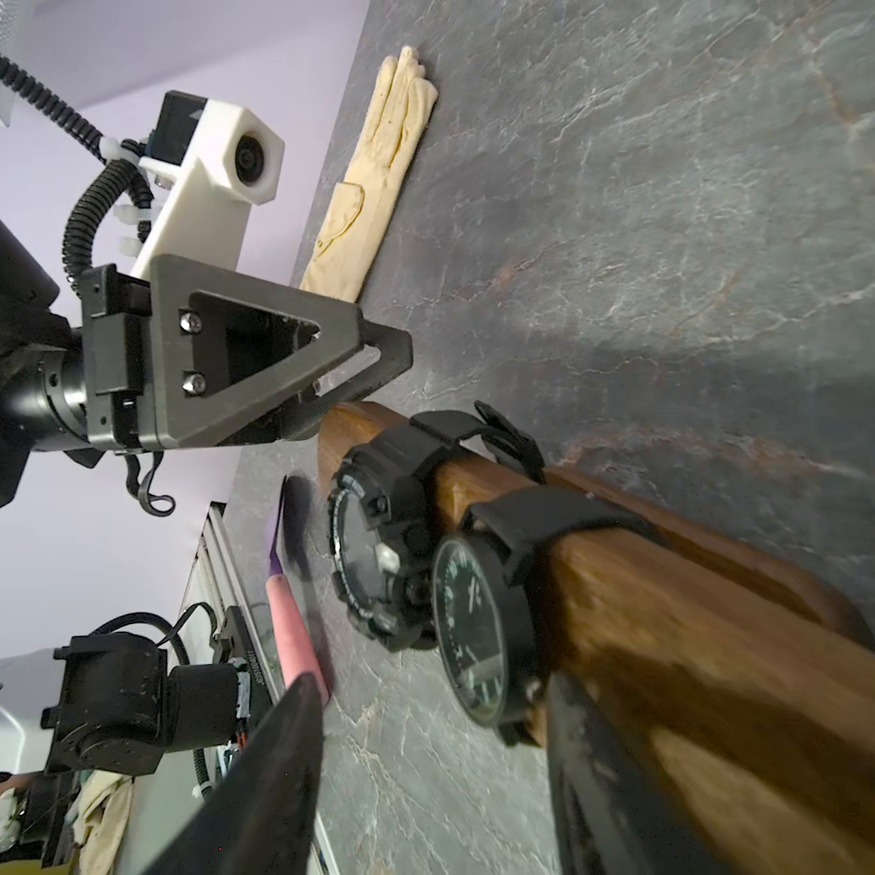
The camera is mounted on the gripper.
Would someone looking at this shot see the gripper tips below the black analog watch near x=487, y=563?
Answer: Yes.
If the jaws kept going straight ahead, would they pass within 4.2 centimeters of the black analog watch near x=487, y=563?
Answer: yes
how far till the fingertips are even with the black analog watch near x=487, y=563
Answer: Approx. 22 millimeters.
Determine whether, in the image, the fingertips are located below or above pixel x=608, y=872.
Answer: Above.
